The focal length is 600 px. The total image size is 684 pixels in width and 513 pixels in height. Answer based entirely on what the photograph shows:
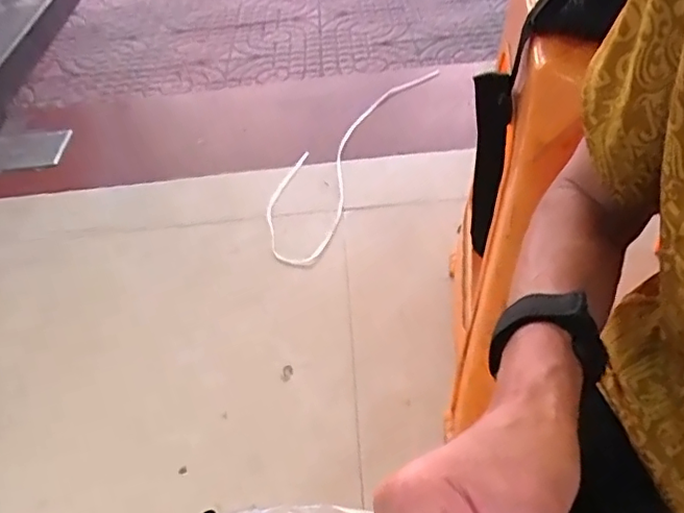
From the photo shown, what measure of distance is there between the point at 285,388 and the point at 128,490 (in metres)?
0.23

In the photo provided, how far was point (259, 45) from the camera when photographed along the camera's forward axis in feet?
5.28

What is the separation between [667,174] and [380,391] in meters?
0.56

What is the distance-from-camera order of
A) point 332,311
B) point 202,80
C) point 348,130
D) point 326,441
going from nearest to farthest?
point 326,441 → point 332,311 → point 348,130 → point 202,80

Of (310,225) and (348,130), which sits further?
(348,130)

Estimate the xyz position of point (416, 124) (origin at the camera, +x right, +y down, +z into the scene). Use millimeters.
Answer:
(152, -268, 1219)

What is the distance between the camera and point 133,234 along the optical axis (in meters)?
1.07

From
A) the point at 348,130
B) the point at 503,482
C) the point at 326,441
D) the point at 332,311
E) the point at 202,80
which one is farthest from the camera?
the point at 202,80

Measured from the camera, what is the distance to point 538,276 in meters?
0.32

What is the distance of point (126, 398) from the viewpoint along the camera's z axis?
2.666ft

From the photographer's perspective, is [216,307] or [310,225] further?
[310,225]

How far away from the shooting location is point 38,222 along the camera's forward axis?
112.7cm

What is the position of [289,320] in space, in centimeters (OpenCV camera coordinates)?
(-7.9, 9.6, 90.1)

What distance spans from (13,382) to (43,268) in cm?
20.8

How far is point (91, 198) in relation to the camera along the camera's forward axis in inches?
44.42

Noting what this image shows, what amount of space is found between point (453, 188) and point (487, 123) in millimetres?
547

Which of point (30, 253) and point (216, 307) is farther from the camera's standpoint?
point (30, 253)

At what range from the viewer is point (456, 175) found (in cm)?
111.9

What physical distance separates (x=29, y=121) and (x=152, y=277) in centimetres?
80.7

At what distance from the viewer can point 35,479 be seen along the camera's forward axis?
764mm

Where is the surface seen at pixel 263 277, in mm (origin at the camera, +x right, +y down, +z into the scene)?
(-125, 34, 951)

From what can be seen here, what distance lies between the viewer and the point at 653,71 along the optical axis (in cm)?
29.1

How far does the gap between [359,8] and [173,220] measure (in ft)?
3.11
